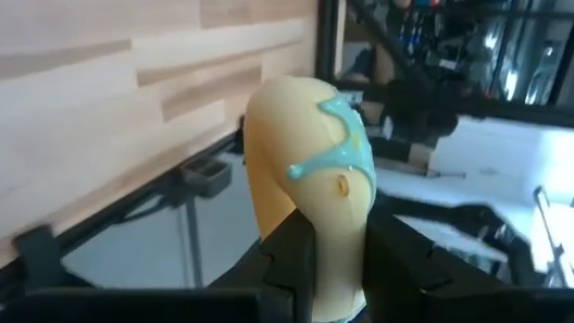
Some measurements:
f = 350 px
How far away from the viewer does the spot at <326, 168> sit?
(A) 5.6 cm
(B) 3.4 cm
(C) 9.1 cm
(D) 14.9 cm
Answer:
(C) 9.1 cm
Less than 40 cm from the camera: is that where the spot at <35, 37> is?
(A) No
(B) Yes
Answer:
(B) Yes
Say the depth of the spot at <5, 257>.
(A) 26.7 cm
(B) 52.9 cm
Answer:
(A) 26.7 cm
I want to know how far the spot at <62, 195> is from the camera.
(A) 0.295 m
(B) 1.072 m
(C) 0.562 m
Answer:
(A) 0.295 m
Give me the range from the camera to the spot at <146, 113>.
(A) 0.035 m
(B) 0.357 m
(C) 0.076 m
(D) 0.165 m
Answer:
(B) 0.357 m
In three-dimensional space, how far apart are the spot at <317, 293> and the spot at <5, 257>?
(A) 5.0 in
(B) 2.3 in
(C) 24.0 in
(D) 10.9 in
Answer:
(D) 10.9 in
